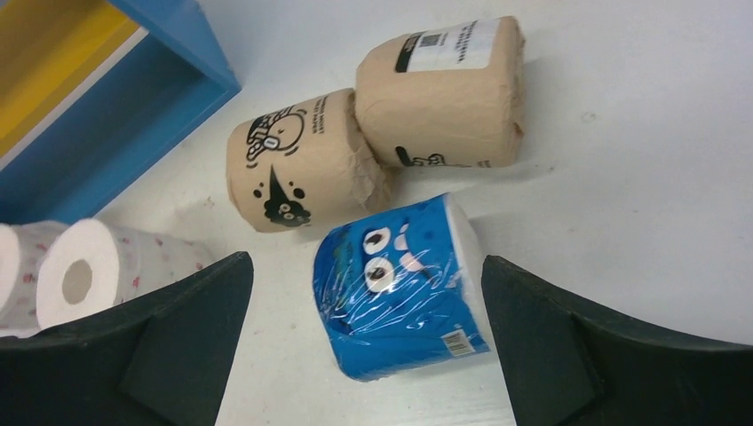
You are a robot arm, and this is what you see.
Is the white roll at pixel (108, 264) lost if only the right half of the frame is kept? yes
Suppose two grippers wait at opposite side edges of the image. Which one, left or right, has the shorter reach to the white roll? left
